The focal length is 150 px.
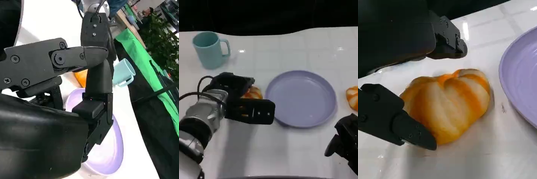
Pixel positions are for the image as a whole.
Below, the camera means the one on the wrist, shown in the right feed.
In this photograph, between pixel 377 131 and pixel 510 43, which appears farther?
pixel 510 43

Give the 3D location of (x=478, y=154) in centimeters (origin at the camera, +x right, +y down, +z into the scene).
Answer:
(2.7, 5.7, 13.3)

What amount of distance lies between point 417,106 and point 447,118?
0.091 ft

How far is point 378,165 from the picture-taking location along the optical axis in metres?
0.154

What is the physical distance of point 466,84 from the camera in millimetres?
146

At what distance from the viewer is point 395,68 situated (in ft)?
1.010

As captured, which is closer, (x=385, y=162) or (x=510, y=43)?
(x=385, y=162)

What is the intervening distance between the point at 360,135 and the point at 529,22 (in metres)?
0.322

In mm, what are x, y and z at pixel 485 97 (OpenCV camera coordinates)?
(37, 8, 149)

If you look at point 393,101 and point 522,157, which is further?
point 522,157

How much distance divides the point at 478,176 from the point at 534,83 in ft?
0.361

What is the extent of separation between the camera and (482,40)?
0.908 feet

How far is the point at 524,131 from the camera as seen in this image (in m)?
0.137

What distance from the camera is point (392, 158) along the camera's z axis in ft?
0.511

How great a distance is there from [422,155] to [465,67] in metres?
0.141

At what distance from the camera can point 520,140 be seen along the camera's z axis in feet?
0.433

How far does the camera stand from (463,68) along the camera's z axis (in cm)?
23.3
